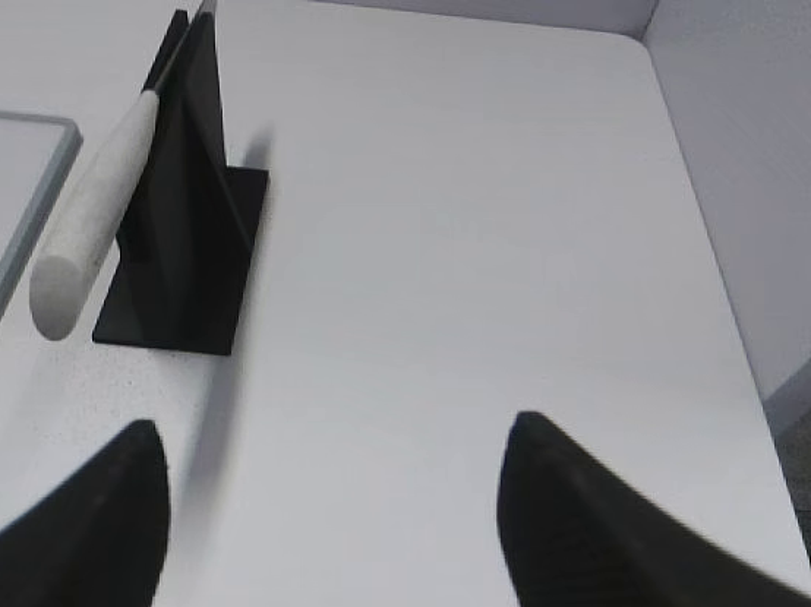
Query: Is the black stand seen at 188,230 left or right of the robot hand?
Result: Left.
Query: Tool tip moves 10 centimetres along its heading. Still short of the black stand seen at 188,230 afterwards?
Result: Yes.
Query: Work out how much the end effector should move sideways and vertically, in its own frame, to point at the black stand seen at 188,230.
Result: 7.7 centimetres left; 4.3 centimetres down.
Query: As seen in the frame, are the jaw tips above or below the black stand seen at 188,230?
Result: Below.
